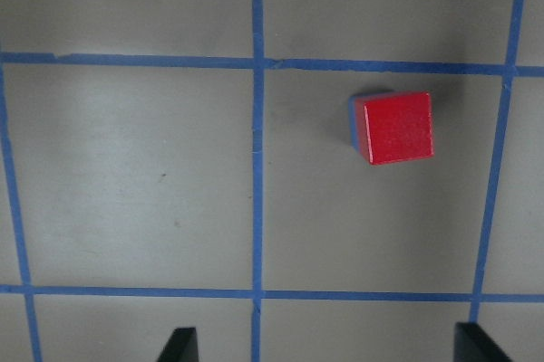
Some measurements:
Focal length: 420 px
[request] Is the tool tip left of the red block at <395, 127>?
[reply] yes
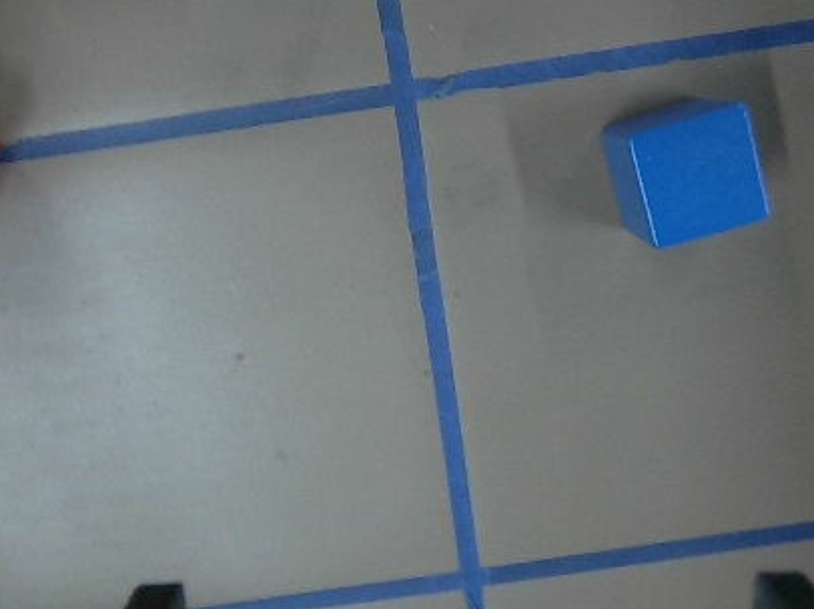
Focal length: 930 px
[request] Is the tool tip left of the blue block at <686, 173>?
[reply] yes
